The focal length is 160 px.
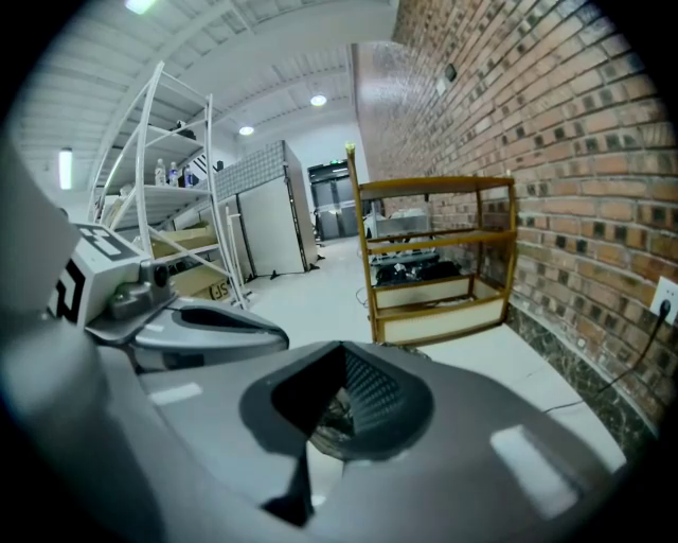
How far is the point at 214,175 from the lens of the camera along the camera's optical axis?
2049mm

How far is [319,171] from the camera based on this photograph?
5.271 meters

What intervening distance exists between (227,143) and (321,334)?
7153 millimetres

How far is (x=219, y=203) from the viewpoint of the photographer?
2.158 meters

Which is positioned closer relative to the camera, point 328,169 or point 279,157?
point 279,157

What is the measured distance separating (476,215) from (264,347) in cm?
112.6

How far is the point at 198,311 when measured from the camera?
0.106 metres

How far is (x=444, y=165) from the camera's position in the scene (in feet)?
3.115

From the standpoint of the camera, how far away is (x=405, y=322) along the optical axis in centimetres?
59.1

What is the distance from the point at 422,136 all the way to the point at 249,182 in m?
2.210

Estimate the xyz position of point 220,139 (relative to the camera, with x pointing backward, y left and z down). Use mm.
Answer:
(-3858, 4159, -4397)

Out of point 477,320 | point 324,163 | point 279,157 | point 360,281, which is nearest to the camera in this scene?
point 477,320

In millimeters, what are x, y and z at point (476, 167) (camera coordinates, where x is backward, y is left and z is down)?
(-639, -743, -549)

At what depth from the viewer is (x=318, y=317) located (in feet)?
3.359

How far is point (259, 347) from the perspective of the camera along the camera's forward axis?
0.312ft

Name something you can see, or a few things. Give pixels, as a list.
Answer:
- mesh (366, 393)

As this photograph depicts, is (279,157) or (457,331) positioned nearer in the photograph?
(457,331)

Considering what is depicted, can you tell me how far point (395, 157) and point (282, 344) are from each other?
104.70 inches
